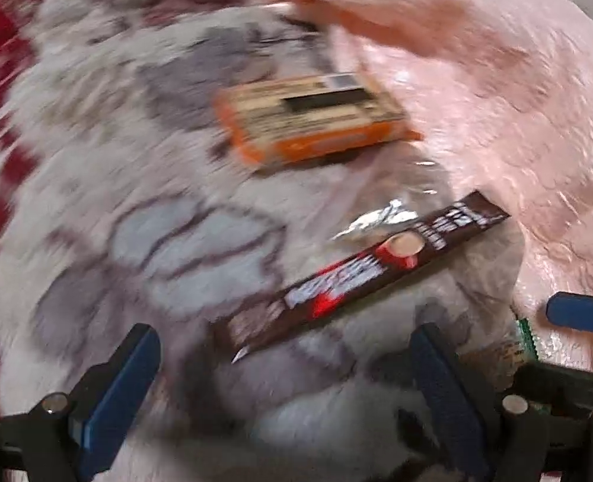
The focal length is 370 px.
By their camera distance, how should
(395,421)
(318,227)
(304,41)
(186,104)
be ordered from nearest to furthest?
(395,421) < (318,227) < (186,104) < (304,41)

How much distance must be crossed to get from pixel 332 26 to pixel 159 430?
29.1 cm

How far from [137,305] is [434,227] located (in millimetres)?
139

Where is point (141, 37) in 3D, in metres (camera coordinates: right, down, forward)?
(-0.120, -0.157, 0.232)

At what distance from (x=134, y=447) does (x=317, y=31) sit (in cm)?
33.1

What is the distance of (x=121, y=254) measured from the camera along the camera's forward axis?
16.1 cm

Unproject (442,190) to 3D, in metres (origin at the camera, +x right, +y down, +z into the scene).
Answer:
(0.075, -0.025, 0.176)

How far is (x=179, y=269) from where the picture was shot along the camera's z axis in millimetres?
163

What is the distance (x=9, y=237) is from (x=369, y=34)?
28.0 cm

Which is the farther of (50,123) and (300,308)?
(50,123)

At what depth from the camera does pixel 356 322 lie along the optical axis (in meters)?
0.155

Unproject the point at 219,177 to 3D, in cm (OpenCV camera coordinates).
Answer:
(-4.1, -3.4, 19.0)

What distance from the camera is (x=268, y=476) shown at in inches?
5.08

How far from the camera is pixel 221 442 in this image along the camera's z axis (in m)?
0.132

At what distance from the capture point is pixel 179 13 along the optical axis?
0.919 ft

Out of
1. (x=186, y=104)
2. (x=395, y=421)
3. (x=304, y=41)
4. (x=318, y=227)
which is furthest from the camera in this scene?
(x=304, y=41)

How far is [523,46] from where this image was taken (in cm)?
16.2

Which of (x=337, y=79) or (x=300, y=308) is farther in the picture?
(x=337, y=79)

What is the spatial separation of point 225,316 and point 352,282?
57 millimetres

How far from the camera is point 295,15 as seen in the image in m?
0.300

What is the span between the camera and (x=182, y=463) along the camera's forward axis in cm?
12.5

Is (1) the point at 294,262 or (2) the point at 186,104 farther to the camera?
(2) the point at 186,104

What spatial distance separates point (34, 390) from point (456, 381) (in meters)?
0.164
